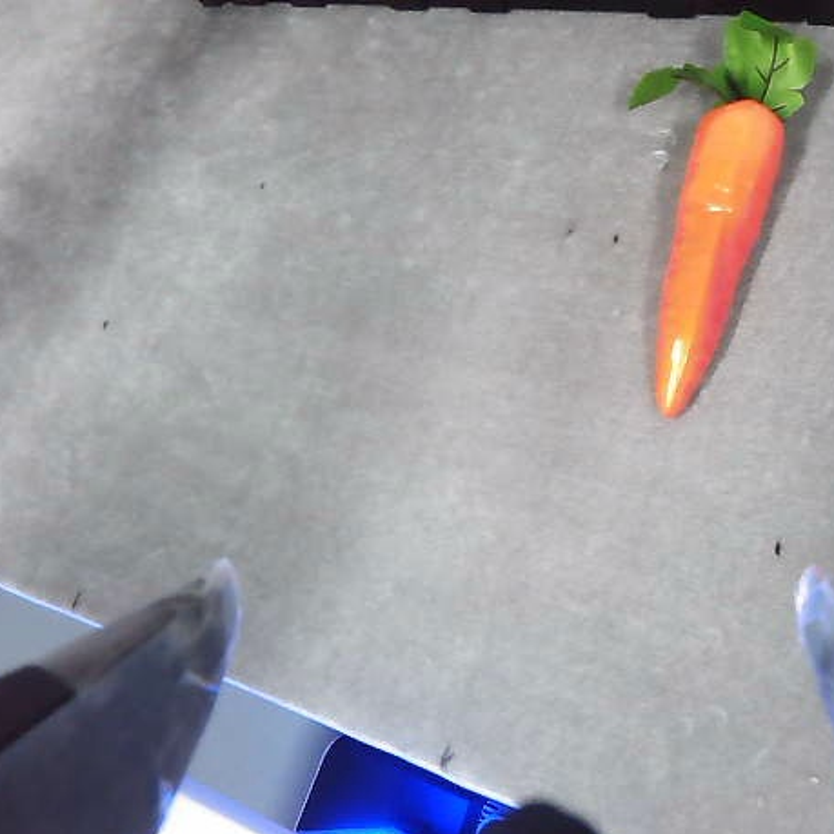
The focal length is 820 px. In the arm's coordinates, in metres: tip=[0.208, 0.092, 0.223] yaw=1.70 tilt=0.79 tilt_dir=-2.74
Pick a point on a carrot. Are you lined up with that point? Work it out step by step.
Carrot: pixel (738, 146)
Spot straight below the gripper: (663, 695)
Offset right in the picture: about 0.049 m
Offset up in the picture: about 0.215 m
Picture right, in the arm's axes = (cos(yaw), sin(yaw)) = (cos(1.70), sin(1.70)) = (-0.129, 0.992)
Picture up, in the arm's axes = (-sin(yaw), cos(yaw)) = (-0.992, -0.129)
Move = offset right * picture right + offset up * picture up = 0.049 * (-0.129, 0.992) + 0.215 * (-0.992, -0.129) = (-0.220, 0.021) m
Target = tip + move = (0.208, 0.092) + (-0.220, 0.021) = (-0.012, 0.113) m
Length of the move = sqrt((-0.220)^2 + 0.021^2) = 0.221 m
Lined up (within 0.02 m)? 0.221 >= 0.02, so no
